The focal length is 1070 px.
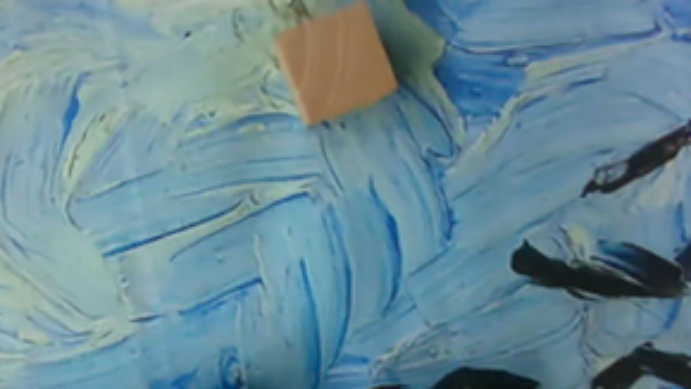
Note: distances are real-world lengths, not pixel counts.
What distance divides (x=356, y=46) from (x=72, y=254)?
0.117 meters

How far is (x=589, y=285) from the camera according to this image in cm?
37.2

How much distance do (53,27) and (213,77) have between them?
56mm

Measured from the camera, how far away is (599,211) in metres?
0.373

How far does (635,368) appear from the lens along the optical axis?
37.4cm

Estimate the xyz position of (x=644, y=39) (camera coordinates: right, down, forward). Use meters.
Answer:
(0.098, -0.050, 0.374)

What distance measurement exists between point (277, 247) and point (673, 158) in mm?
135

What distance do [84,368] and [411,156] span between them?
0.433 ft

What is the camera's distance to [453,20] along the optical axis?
14.50 inches

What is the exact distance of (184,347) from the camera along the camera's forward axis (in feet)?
1.182

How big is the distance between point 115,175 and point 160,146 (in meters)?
0.018

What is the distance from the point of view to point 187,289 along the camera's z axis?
14.19 inches

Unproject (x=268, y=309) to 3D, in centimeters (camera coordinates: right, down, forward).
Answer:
(-2.6, 3.9, 36.3)

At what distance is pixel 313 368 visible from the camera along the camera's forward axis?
14.32 inches

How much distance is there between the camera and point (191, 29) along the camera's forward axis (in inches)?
14.17

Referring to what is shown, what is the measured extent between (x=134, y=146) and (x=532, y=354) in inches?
5.97

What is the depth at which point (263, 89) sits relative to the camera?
362 millimetres

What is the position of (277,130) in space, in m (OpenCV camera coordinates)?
(-0.023, -0.022, 0.363)
